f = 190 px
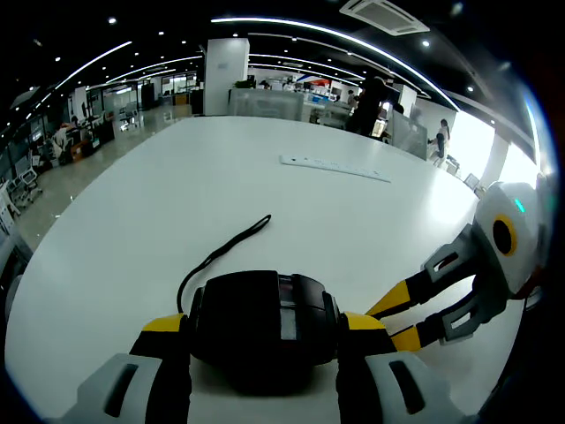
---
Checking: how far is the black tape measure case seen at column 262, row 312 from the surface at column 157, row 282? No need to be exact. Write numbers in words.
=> fourteen centimetres
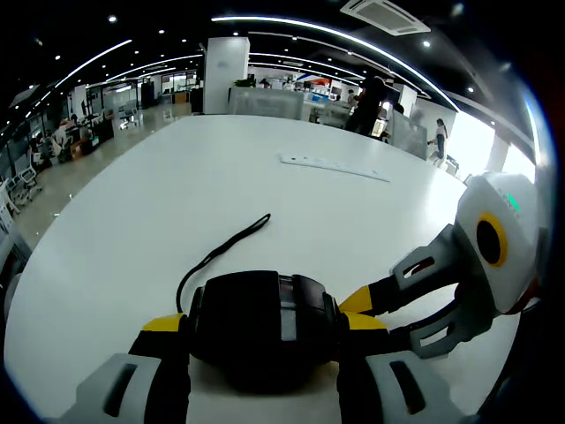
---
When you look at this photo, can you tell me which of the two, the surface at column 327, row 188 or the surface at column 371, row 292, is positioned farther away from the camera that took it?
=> the surface at column 327, row 188
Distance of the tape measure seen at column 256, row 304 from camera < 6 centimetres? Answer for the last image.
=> no
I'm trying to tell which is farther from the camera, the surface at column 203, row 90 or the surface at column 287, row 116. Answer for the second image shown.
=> the surface at column 203, row 90
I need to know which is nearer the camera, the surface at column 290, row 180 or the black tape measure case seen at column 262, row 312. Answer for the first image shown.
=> the black tape measure case seen at column 262, row 312
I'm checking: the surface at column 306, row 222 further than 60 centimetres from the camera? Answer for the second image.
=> no
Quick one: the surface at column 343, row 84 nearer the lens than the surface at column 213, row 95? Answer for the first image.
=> no
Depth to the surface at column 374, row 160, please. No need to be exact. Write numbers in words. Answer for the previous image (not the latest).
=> fifty-two centimetres
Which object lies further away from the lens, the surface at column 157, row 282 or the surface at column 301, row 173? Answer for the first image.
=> the surface at column 301, row 173
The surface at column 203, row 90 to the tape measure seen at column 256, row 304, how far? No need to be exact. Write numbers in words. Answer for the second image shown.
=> five hundred forty-four centimetres
